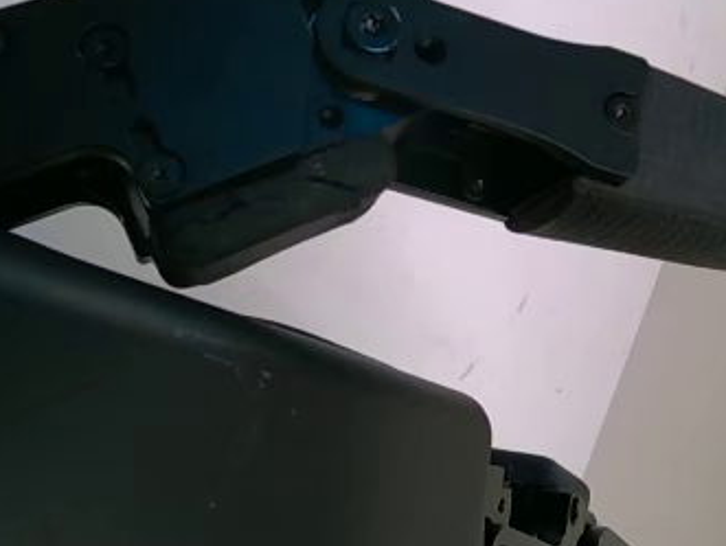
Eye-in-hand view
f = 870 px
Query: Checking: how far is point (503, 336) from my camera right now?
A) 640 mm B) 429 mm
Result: B
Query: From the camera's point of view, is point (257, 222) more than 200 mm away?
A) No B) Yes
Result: A
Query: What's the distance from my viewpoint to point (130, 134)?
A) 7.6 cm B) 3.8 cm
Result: A
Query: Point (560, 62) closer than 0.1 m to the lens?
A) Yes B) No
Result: A
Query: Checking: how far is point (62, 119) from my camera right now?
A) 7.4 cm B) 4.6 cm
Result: A
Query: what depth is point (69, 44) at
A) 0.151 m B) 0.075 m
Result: B
